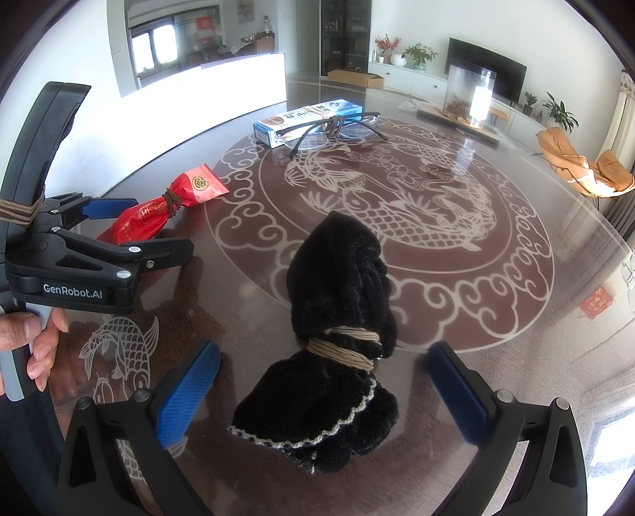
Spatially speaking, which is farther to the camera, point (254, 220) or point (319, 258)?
point (254, 220)

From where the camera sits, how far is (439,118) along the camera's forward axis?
1.073 feet

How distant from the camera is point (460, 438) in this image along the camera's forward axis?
8.4cm

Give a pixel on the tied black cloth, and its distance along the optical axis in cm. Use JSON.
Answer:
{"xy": [340, 341], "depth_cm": 8.4}

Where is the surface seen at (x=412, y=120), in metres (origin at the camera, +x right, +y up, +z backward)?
(0.144, 0.243, -0.318)

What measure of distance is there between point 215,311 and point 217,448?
7.5cm

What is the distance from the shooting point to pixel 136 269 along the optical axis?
0.094 meters

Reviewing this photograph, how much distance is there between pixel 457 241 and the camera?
0.159 metres

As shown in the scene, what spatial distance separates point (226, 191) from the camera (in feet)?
0.624

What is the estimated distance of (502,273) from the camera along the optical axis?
0.467 ft

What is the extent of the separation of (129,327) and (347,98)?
48.7 centimetres

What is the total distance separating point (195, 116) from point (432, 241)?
35.1 centimetres

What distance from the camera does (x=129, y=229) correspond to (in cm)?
13.2

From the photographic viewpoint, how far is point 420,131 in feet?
0.947

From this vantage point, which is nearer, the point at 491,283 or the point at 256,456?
the point at 256,456

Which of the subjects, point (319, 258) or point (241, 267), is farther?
point (241, 267)

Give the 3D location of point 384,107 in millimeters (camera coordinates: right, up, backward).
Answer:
(111, 292, -354)

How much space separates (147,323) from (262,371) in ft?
0.268
